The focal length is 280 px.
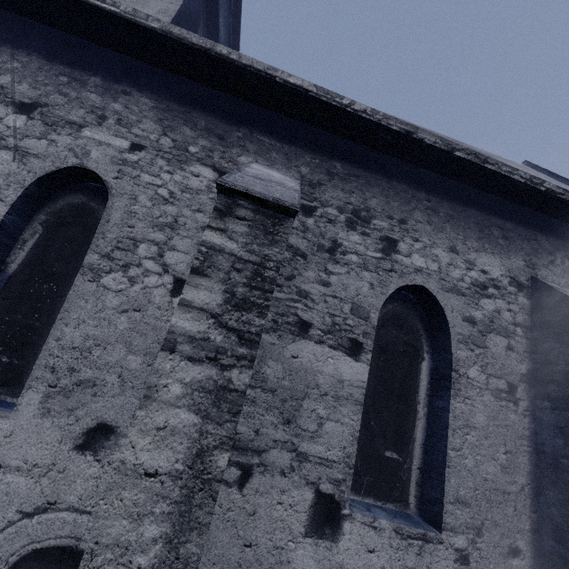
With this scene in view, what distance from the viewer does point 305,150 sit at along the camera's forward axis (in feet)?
13.1

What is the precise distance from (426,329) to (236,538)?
3299 millimetres

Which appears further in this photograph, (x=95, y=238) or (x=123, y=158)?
(x=123, y=158)

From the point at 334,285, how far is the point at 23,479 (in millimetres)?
3529

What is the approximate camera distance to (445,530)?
303 cm

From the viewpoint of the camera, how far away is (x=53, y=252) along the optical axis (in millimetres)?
3336

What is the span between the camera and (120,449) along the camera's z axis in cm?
269

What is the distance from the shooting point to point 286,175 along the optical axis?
357cm

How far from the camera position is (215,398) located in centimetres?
185

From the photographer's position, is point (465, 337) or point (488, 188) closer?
point (465, 337)

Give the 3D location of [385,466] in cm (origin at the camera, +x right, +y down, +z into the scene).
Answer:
(123, 221, 346)

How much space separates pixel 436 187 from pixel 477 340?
7.40 ft

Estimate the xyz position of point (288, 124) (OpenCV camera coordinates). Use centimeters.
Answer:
(6, -227, 404)

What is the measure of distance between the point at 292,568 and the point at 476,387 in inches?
112

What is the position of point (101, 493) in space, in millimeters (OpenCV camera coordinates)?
(-1654, 1896, 2576)

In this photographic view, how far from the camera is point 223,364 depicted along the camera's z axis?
192 cm

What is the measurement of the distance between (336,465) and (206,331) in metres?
2.18

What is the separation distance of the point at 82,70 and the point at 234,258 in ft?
12.2

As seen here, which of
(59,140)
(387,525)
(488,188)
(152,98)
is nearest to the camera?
(387,525)

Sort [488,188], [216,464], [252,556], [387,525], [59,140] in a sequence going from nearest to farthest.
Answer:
[216,464] → [252,556] → [387,525] → [59,140] → [488,188]

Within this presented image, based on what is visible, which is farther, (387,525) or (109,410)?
(387,525)

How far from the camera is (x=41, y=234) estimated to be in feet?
11.0

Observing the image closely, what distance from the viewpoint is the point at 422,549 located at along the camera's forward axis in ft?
9.64
